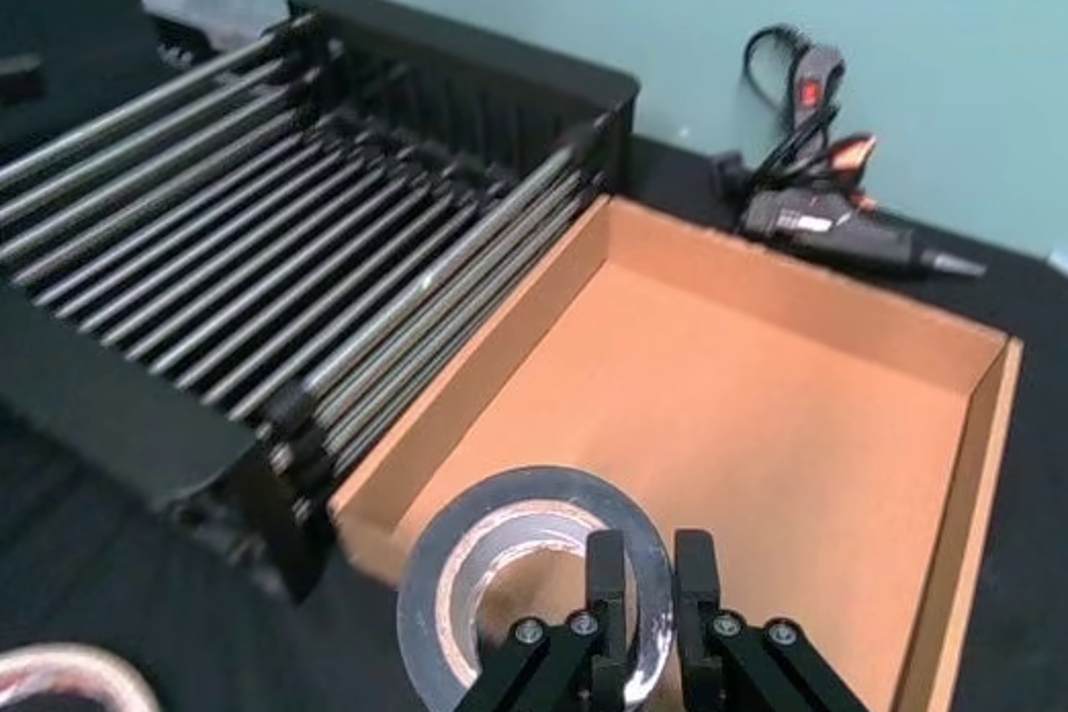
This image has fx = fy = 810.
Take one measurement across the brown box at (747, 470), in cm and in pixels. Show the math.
Physical size ≈ 20.2 cm
Endpoints: (444, 370), (980, 548)
Size in the image = sqrt((980 - 444)^2 + (548 - 370)^2) = 565 px
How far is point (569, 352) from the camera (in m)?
0.375
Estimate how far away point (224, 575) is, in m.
0.292
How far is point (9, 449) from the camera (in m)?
0.328
